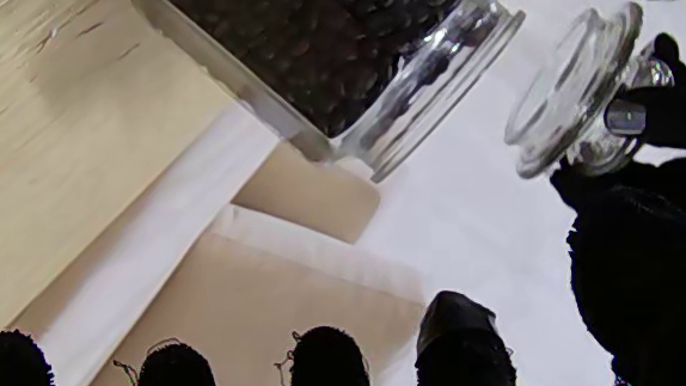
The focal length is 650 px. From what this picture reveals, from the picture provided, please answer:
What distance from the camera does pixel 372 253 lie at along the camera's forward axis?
0.614 m

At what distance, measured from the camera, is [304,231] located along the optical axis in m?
0.611

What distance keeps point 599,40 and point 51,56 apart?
0.244 meters

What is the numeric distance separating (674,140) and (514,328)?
1.163 ft

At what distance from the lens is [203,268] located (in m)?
0.585

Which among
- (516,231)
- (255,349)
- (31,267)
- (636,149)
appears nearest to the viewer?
(636,149)

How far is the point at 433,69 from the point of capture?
23.9cm

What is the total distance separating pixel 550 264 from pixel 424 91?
453 millimetres

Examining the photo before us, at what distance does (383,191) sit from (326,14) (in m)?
0.417

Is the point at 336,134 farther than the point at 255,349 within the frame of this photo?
No

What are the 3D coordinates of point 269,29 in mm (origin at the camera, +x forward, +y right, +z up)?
(239, -27, 60)

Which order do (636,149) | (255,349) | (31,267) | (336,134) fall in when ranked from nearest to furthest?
(336,134), (636,149), (31,267), (255,349)

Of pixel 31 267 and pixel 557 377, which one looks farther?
pixel 557 377

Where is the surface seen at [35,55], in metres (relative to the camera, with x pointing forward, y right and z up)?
(0.263, -0.124, 0.056)

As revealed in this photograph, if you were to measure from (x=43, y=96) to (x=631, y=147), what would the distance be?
0.272m

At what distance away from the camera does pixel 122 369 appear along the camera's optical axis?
0.543m

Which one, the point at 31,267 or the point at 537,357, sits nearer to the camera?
the point at 31,267

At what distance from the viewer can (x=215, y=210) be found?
605 millimetres

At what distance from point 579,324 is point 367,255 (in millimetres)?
216

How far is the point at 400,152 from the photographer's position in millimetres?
254

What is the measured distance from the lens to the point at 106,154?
17.04 inches

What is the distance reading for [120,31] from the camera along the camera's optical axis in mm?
312

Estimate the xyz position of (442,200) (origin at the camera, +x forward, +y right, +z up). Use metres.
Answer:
(0.649, 0.099, -0.007)
